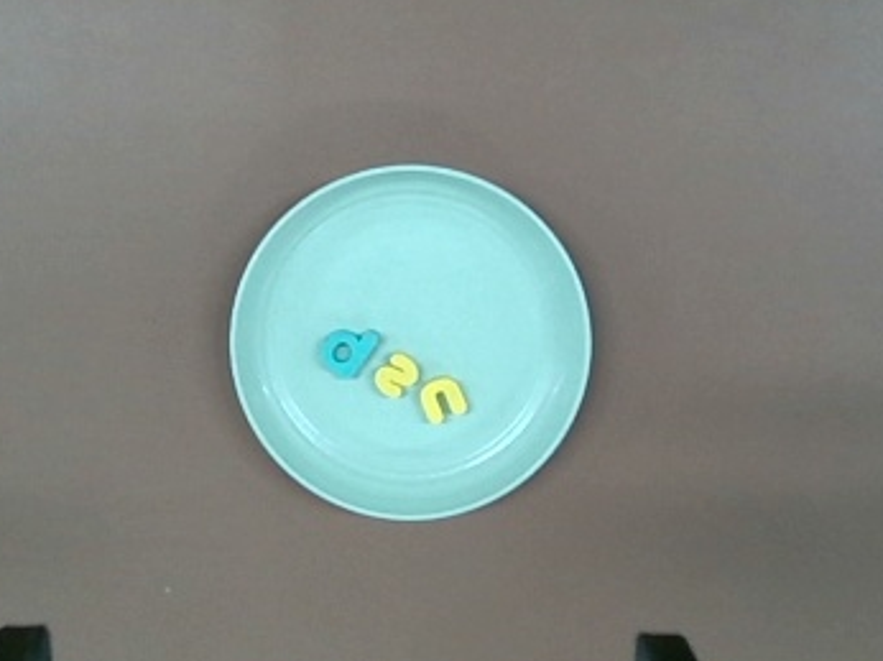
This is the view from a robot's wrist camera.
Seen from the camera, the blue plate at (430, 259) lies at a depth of 555 millimetres.
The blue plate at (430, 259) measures 199 millimetres across.
